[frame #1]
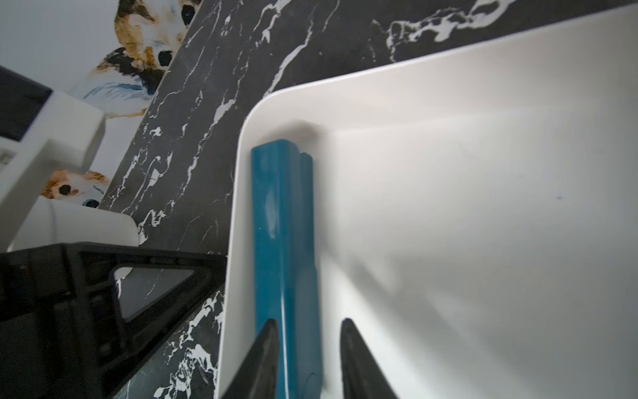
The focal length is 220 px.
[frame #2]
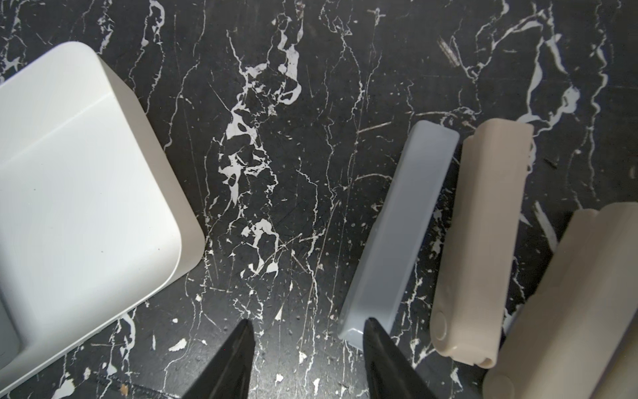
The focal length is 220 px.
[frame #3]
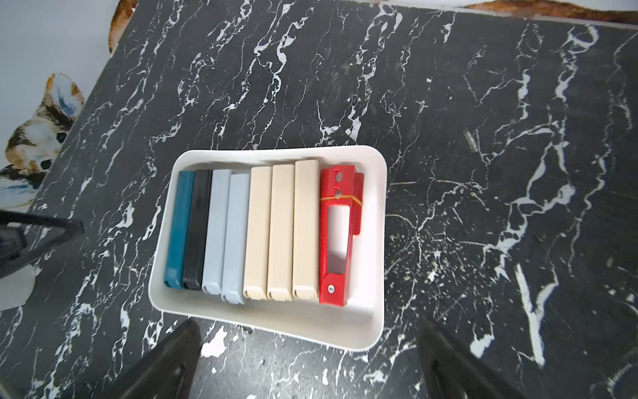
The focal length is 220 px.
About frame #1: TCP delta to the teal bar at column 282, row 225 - 16 millimetres to the left / 24 millimetres up / 38 millimetres forward
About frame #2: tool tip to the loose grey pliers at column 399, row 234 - 75 millimetres
